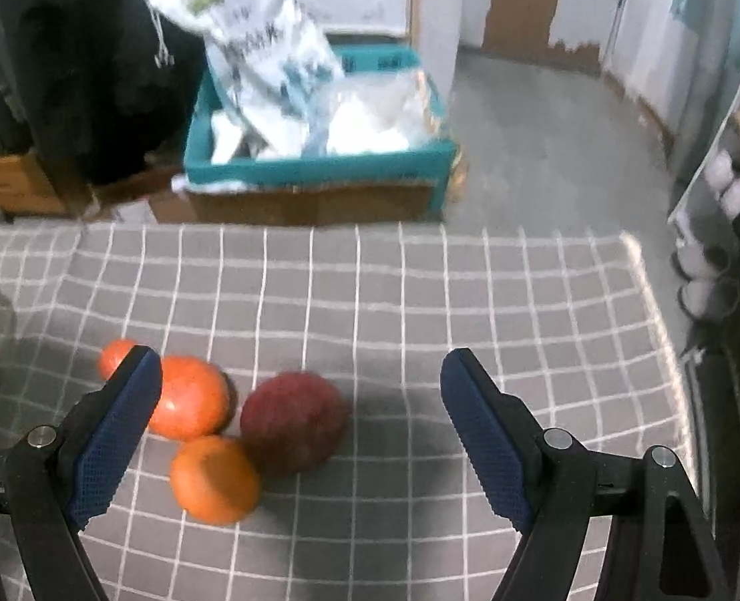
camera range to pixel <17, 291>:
319 mm
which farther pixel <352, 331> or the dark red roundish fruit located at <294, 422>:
pixel <352, 331>
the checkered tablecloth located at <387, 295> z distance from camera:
351 mm
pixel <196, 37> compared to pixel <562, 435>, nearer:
pixel <562, 435>
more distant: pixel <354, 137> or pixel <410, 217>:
pixel <410, 217>
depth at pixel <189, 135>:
470 mm
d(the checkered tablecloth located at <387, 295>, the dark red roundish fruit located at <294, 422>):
146 mm
